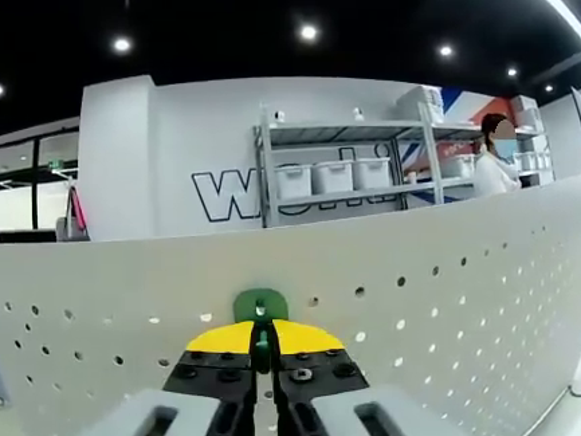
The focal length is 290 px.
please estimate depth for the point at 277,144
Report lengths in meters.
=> The camera is 2.419 m from the point at 277,144.
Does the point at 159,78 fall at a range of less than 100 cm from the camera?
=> No
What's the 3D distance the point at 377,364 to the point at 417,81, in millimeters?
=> They're about 3927 mm apart.
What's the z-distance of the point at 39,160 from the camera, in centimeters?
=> The camera is 245.2 cm from the point at 39,160.
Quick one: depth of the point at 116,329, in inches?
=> Close to 4.5 in.
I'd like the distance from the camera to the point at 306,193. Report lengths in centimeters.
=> The depth is 208.9 cm.
